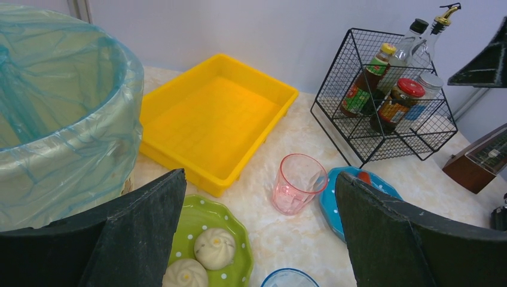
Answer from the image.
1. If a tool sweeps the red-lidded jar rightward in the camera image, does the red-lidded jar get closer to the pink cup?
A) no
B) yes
A) no
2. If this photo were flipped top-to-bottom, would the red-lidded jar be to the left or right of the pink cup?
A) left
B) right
B) right
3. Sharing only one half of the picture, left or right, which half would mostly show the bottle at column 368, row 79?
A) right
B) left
A) right
